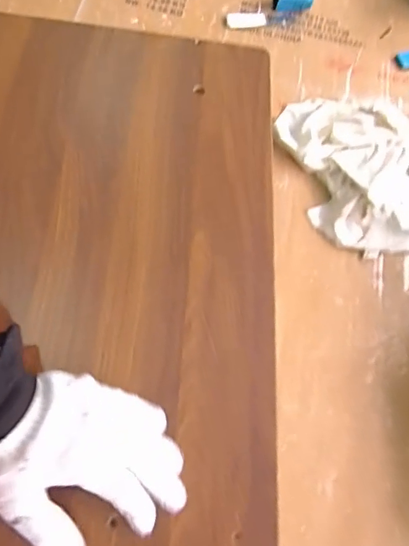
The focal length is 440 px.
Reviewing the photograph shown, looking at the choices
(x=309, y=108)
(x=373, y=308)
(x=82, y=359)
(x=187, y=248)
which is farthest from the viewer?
(x=309, y=108)

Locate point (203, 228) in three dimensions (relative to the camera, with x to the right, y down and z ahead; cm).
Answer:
(-0.3, -4.8, 44.9)

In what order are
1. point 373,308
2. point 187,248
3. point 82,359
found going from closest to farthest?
point 82,359 < point 187,248 < point 373,308

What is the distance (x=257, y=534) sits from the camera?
1.238ft

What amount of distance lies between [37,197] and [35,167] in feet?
0.119

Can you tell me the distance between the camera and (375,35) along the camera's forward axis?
0.585 meters

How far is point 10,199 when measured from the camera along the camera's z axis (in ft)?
1.365

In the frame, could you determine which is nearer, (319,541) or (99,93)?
(319,541)

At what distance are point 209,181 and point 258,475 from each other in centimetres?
27.7

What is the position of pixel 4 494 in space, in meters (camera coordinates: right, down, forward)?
(-0.132, 0.143, 0.288)

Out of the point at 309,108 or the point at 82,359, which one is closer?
the point at 82,359

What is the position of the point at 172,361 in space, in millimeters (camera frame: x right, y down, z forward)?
(-31, 75, 396)

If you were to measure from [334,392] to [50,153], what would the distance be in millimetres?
365

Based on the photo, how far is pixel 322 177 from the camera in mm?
502

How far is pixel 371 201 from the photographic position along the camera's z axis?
1.573 feet

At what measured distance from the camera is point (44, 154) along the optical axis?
17.27 inches

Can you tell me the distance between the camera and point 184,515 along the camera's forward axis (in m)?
0.368

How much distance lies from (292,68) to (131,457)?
18.86 inches

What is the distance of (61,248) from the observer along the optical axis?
0.404 m

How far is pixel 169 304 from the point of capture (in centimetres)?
40.8

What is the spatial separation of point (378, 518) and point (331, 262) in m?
0.224

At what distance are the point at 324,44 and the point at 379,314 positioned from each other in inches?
13.79

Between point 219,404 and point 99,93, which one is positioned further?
point 99,93
